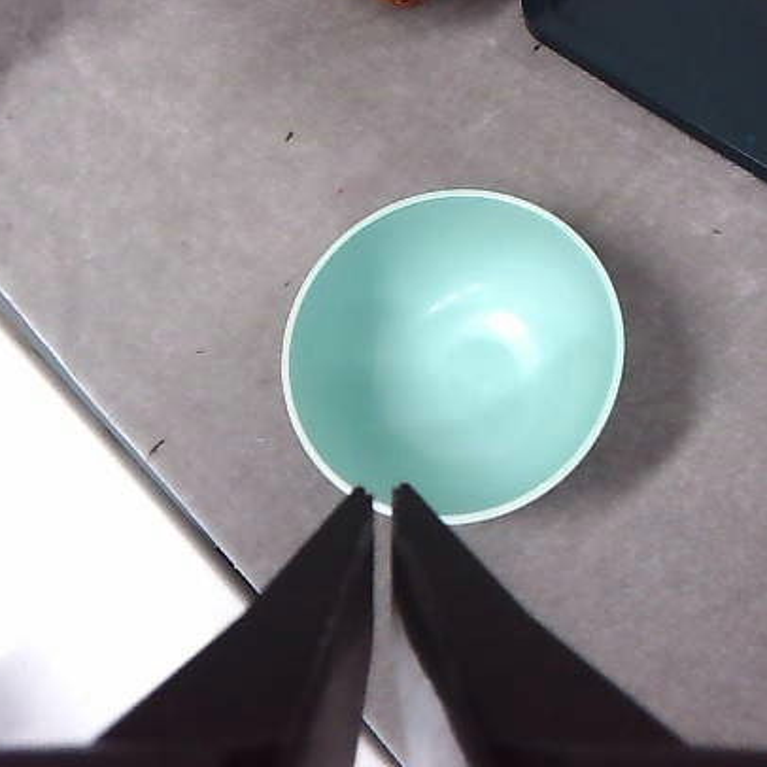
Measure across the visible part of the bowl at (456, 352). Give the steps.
Actual size ≈ 11.7 cm
Opposite edges: (293, 302), (614, 402)
Apparent size = √((614 - 293)² + (402 - 302)²) = 336 px
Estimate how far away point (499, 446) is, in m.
0.316
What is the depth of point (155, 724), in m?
0.069
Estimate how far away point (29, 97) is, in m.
0.465
